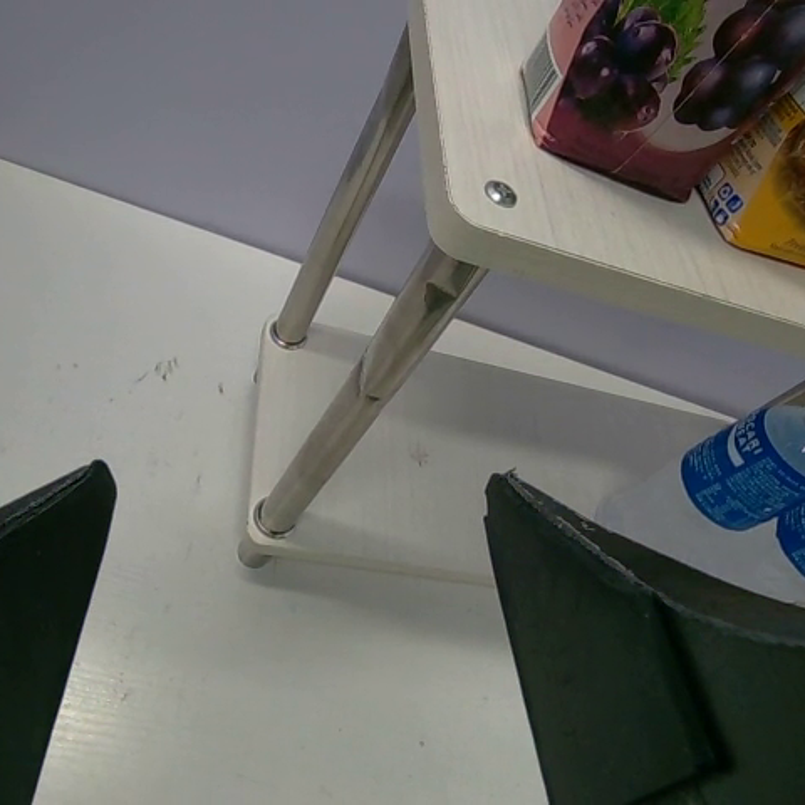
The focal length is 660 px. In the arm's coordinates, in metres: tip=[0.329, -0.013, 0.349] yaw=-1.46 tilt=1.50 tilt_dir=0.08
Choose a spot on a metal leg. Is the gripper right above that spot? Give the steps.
Metal leg: at (394, 109)
Where the gripper would land: (135, 726)
Offset right in the image: about 0.062 m
Offset up in the image: about 0.267 m
Image right, in the arm's axes = (cos(yaw), sin(yaw)) = (cos(-1.46), sin(-1.46)) = (0.111, -0.994)
Image up, in the arm's axes = (-sin(yaw), cos(yaw)) = (0.994, 0.111)
Move = offset right * image right + offset up * image up = 0.062 * (0.111, -0.994) + 0.267 * (0.994, 0.111) = (0.272, -0.032) m
New position = tip + move = (0.329, -0.013) + (0.272, -0.032) = (0.601, -0.045) m
Distance to move = sqrt(0.272^2 + (-0.032)^2) = 0.274 m
Lined up (within 0.02 m)? 0.274 >= 0.02, so no
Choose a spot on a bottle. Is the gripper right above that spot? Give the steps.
Bottle: at (782, 457)
Where the gripper would land: (135, 726)
Offset right in the image: about 0.336 m
Offset up in the image: about 0.134 m
Image right, in the arm's axes = (cos(yaw), sin(yaw)) = (cos(-1.46), sin(-1.46)) = (0.111, -0.994)
Image up, in the arm's axes = (-sin(yaw), cos(yaw)) = (0.994, 0.111)
Move = offset right * image right + offset up * image up = 0.336 * (0.111, -0.994) + 0.134 * (0.994, 0.111) = (0.170, -0.319) m
New position = tip + move = (0.329, -0.013) + (0.170, -0.319) = (0.499, -0.332) m
Distance to move = sqrt(0.170^2 + (-0.319)^2) = 0.361 m
Lined up (within 0.02 m)? 0.361 >= 0.02, so no
